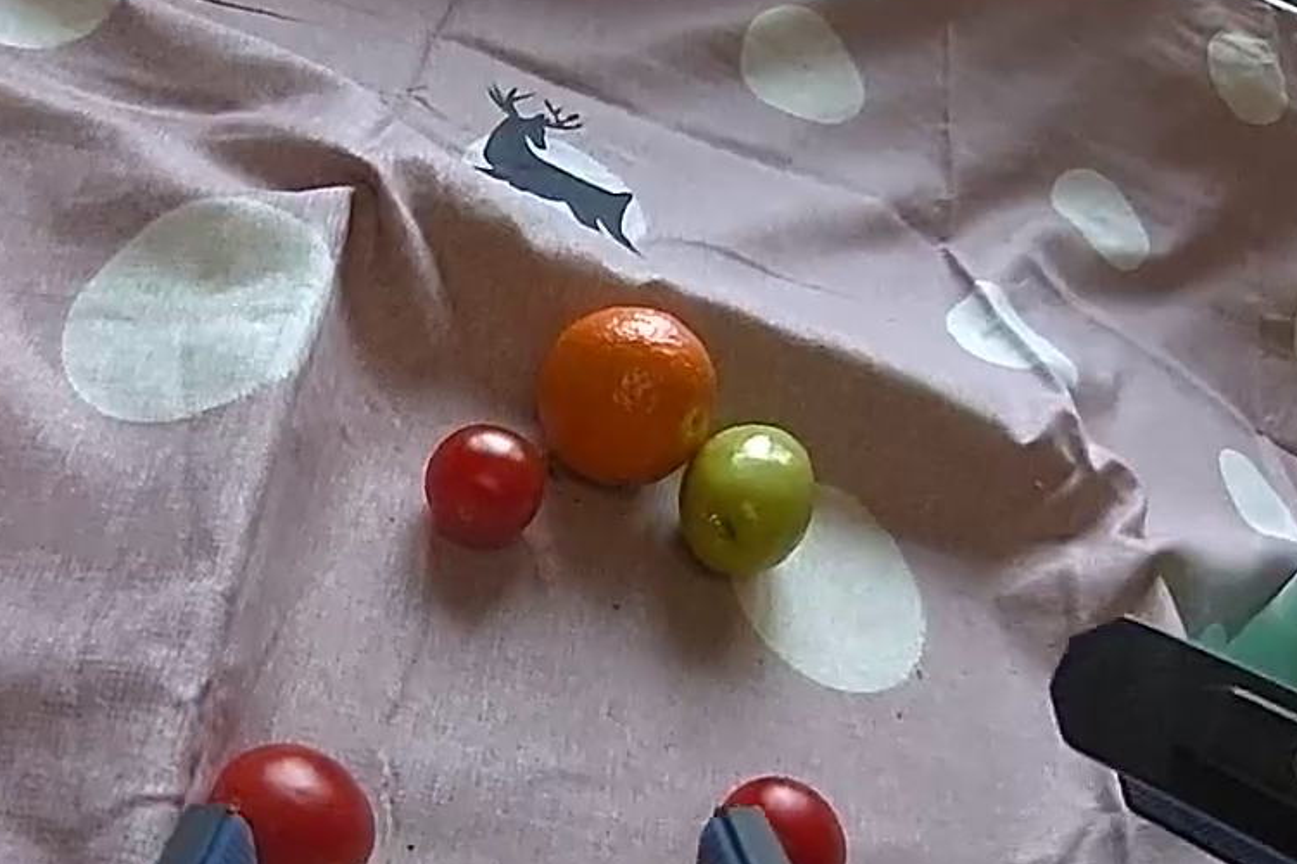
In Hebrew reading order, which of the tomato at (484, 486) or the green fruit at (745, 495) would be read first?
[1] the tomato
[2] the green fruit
[2] the green fruit

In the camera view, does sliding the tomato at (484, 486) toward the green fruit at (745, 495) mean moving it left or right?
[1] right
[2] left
[1] right

